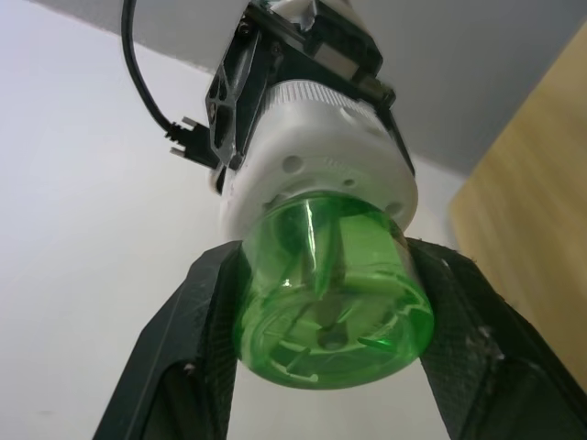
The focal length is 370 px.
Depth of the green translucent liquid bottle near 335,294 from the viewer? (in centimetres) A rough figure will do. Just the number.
7

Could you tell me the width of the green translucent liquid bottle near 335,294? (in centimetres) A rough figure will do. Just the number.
4

